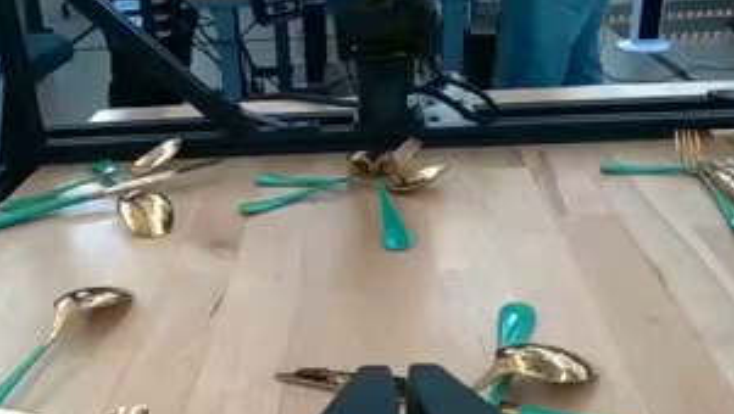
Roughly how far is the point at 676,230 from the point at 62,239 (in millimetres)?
466

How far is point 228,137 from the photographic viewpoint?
77.1 centimetres

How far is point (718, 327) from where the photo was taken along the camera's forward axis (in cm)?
47.1

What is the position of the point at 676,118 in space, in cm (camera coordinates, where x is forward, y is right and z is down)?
(76.8, 28.8, -8.2)

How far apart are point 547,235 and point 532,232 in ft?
0.036

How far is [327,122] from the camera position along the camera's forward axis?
0.795m

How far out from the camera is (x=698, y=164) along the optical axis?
27.06 inches

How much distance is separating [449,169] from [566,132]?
0.436 ft

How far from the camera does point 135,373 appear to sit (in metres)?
0.445

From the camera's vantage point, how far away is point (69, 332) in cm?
48.8

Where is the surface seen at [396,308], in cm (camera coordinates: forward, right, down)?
(50.3, 1.8, 6.5)

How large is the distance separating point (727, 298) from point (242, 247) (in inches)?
13.04

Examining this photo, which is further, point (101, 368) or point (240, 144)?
point (240, 144)

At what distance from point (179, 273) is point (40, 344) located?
113 millimetres

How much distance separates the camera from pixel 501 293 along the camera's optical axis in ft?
1.689

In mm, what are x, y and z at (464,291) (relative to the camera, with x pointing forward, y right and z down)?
(520, 63, 55)

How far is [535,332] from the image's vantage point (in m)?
0.472

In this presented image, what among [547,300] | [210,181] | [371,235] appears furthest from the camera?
[210,181]

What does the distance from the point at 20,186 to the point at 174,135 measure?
152 millimetres

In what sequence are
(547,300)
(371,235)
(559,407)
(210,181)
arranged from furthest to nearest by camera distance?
1. (210,181)
2. (371,235)
3. (547,300)
4. (559,407)

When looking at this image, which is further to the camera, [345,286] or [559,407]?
[345,286]

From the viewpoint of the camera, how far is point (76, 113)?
2.773 feet
